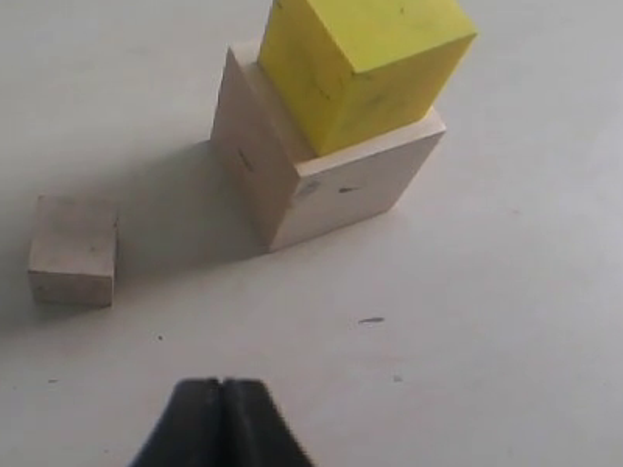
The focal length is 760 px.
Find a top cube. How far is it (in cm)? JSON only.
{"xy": [366, 35], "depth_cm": 29.8}
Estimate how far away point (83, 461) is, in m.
0.349
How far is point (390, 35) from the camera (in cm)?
29.9
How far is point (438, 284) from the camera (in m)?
0.414
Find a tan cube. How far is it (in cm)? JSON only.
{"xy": [304, 193], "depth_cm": 35.6}
